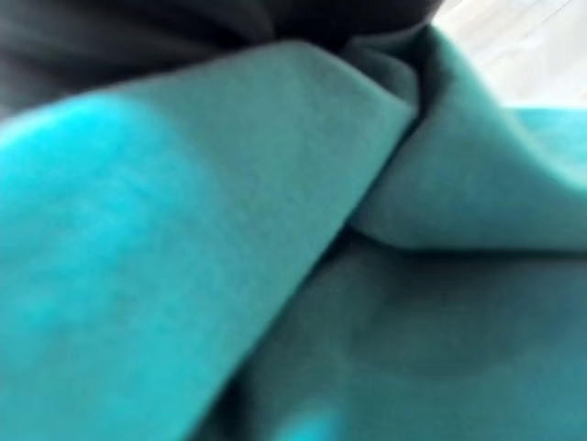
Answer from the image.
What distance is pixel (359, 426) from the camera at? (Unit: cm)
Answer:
6.4 cm
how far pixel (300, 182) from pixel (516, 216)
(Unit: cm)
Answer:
6.0 cm
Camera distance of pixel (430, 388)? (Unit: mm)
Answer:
69 mm
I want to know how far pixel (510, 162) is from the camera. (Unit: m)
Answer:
0.077 m
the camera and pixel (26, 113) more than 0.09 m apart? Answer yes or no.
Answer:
No
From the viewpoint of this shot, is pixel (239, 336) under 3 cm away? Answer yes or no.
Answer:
No
